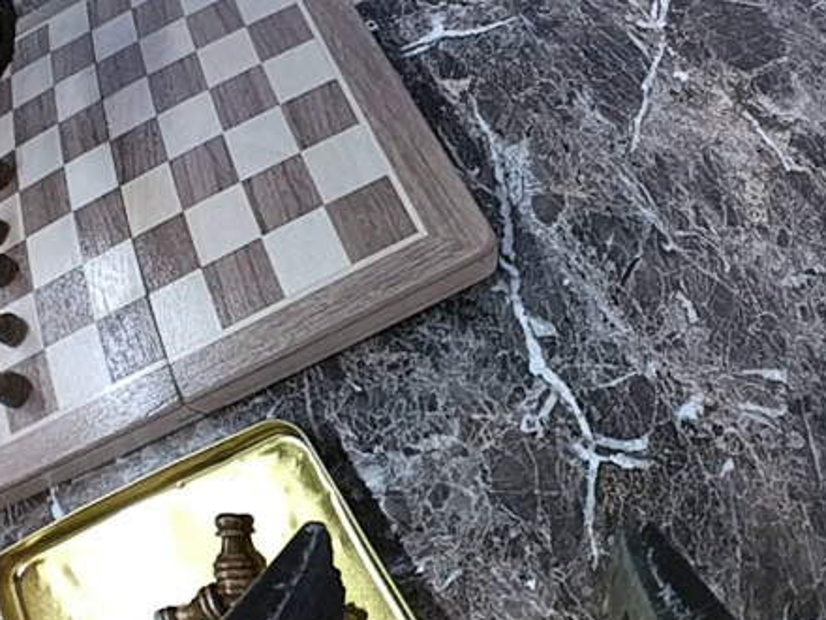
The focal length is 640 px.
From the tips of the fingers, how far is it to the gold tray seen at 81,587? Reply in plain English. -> The gold tray seen at 81,587 is located 234 mm from the end effector's fingertips.
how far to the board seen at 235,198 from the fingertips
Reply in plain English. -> The board seen at 235,198 sits 216 mm from the gripper's fingertips.
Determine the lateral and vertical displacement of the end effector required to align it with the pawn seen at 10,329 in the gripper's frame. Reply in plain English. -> The in-plane displacement from the gripper axis to the pawn seen at 10,329 amounts to 208 mm to the left and 55 mm down.
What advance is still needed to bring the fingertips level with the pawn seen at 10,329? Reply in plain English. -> For the fingertips to be even with the pawn seen at 10,329, the arm must advance 128 mm.
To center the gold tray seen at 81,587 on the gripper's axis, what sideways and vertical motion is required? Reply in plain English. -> The in-plane displacement from the gripper axis to the gold tray seen at 81,587 amounts to 172 mm to the left and 146 mm down.
